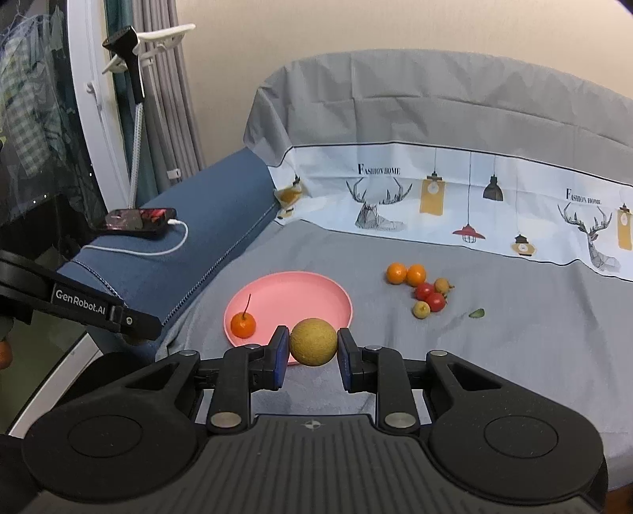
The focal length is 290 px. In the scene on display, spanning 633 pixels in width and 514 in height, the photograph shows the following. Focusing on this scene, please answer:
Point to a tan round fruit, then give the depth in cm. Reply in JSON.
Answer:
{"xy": [313, 342], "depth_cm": 12.8}

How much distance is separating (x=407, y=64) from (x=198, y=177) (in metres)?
0.60

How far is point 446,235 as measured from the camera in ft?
2.05

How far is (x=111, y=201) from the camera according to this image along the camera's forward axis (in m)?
1.00

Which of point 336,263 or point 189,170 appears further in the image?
point 189,170

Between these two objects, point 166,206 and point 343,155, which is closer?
point 166,206

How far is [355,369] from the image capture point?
0.318 feet

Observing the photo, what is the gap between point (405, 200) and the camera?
2.396ft

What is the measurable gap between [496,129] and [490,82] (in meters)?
0.13

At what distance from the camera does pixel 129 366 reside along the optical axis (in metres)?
0.35

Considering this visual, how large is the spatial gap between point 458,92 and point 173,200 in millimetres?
716

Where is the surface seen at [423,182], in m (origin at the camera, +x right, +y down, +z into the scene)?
(0.282, -0.215, 0.704)

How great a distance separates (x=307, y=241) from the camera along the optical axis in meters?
0.65

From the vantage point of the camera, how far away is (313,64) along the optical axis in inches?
26.97

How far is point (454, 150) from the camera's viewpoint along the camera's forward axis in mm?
650

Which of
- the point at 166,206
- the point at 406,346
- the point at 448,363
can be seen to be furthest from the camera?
the point at 166,206

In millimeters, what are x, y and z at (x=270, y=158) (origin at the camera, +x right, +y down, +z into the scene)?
(-118, -290, 763)

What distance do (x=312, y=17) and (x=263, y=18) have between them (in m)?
0.18
